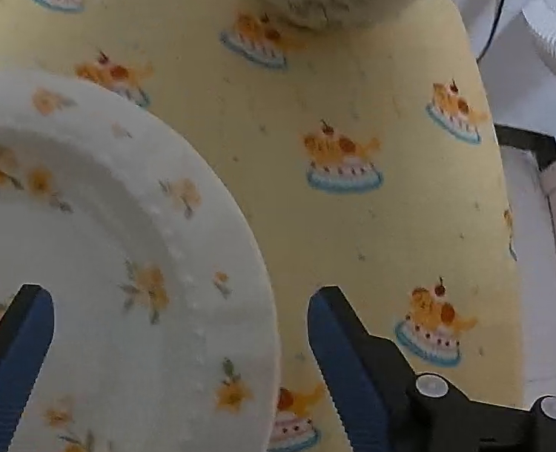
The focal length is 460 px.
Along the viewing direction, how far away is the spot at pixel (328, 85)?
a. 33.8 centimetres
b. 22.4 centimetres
b
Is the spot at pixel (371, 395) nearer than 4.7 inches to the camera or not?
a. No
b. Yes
b
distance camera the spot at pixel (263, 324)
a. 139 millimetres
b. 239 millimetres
a
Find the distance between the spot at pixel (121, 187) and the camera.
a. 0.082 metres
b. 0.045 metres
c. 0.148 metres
c
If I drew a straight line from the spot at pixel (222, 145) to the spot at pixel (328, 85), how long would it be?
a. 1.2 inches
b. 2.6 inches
b
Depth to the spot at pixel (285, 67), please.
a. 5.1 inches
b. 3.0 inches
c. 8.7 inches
c
